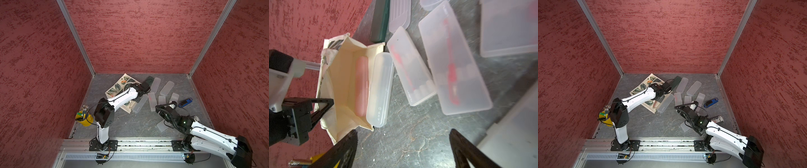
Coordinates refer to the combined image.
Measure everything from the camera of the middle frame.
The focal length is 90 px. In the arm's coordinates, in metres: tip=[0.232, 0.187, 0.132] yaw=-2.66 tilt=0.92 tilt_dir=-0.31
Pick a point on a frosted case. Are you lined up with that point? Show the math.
Frosted case: at (381, 90)
Going straight down, the gripper lands at: (446, 117)
Gap right in the picture ~ -0.177 m
Gap up in the picture ~ 0.056 m
Picture right, in the arm's axes = (cos(yaw), sin(yaw)) = (cos(-2.66), sin(-2.66)) = (-0.886, -0.463)
Picture up, in the arm's axes = (-sin(yaw), cos(yaw)) = (0.463, -0.886)
Move = gap right * picture right + gap up * picture up = -0.177 * (-0.886, -0.463) + 0.056 * (0.463, -0.886) = (0.183, 0.032) m
Goal = tip + move = (0.232, 0.187) + (0.183, 0.032) = (0.415, 0.219) m
Length of the move = sqrt(0.183**2 + 0.032**2) = 0.186 m
Lined up (within 0.02 m)? 0.186 >= 0.02, so no
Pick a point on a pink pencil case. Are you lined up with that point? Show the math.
Pink pencil case: at (361, 85)
Going straight down, the gripper lands at: (446, 117)
Gap right in the picture ~ -0.293 m
Gap up in the picture ~ 0.075 m
Picture right, in the arm's axes = (cos(yaw), sin(yaw)) = (cos(-2.66), sin(-2.66)) = (-0.886, -0.463)
Picture up, in the arm's axes = (-sin(yaw), cos(yaw)) = (0.463, -0.886)
Move = gap right * picture right + gap up * picture up = -0.293 * (-0.886, -0.463) + 0.075 * (0.463, -0.886) = (0.294, 0.069) m
Goal = tip + move = (0.232, 0.187) + (0.294, 0.069) = (0.526, 0.256) m
Length of the move = sqrt(0.294**2 + 0.069**2) = 0.302 m
Lined up (within 0.02 m)? 0.302 >= 0.02, so no
